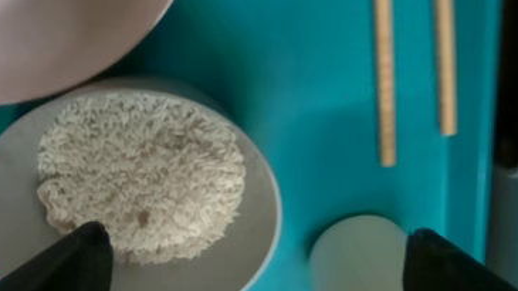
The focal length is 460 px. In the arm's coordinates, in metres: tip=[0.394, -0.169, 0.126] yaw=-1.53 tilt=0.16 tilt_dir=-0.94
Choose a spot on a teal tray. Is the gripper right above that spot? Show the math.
Teal tray: pixel (260, 37)
Where the gripper would land: (221, 58)
Error right in the picture: about 0.017 m
Error up in the picture: about 0.010 m
Picture right, in the arm's axes = (cos(yaw), sin(yaw)) = (cos(-1.53), sin(-1.53)) = (0.041, -0.999)
Picture up, in the arm's axes = (-sin(yaw), cos(yaw)) = (0.999, 0.041)
Move = error right * picture right + error up * picture up = 0.017 * (0.041, -0.999) + 0.010 * (0.999, 0.041) = (0.011, -0.017) m
Target = tip + move = (0.394, -0.169) + (0.011, -0.017) = (0.405, -0.186) m
Length of the move = sqrt(0.011^2 + (-0.017)^2) = 0.02025 m
Lined up (within 0.02 m)? 0.02025 >= 0.02, so no
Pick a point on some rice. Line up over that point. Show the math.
Rice: pixel (139, 158)
Where the gripper would land: (221, 58)
Error right in the picture: about -0.040 m
Error up in the picture: about -0.045 m
Picture right, in the arm's axes = (cos(yaw), sin(yaw)) = (cos(-1.53), sin(-1.53)) = (0.041, -0.999)
Picture up, in the arm's axes = (-sin(yaw), cos(yaw)) = (0.999, 0.041)
Move = error right * picture right + error up * picture up = -0.040 * (0.041, -0.999) + (-0.045) * (0.999, 0.041) = (-0.047, 0.038) m
Target = tip + move = (0.394, -0.169) + (-0.047, 0.038) = (0.347, -0.131) m
Length of the move = sqrt((-0.047)^2 + 0.038^2) = 0.060 m
Lined up before moving (within 0.02 m)? 0.060 >= 0.02, so no
